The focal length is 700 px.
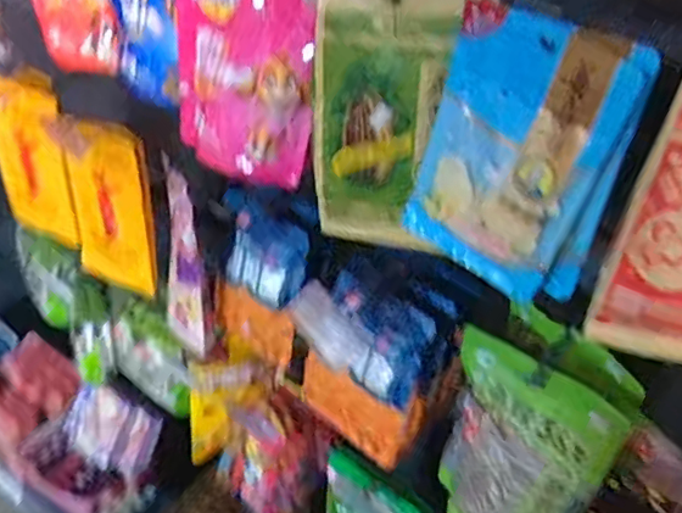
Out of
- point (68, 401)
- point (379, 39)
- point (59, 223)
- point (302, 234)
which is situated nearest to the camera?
point (379, 39)

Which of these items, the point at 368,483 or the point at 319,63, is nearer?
the point at 319,63

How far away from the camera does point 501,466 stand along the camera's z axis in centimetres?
72.1

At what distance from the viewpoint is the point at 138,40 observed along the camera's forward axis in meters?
0.833

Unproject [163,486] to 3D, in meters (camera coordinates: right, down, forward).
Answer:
(-0.340, 0.441, 1.330)

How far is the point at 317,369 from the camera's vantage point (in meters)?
0.797

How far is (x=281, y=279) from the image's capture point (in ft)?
2.748

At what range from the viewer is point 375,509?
90.2 cm

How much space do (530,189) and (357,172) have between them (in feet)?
0.595

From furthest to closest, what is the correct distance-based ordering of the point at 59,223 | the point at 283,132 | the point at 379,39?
the point at 59,223
the point at 283,132
the point at 379,39

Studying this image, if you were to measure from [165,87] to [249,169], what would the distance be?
0.202 m

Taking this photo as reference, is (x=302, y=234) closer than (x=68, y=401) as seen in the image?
Yes

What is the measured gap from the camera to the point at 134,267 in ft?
3.505

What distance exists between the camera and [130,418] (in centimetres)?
141.1

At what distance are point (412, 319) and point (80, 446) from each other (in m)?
0.978

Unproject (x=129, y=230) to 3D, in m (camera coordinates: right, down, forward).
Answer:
(-0.310, -0.037, 1.030)

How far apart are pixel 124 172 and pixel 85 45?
0.171m

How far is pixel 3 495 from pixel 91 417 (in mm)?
293

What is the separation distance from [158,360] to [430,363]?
1.761ft

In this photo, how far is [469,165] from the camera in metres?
0.597

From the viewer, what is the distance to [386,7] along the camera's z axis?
0.590 m

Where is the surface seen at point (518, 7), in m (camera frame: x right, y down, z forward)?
(0.130, -0.182, 0.513)

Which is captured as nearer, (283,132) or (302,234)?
(283,132)
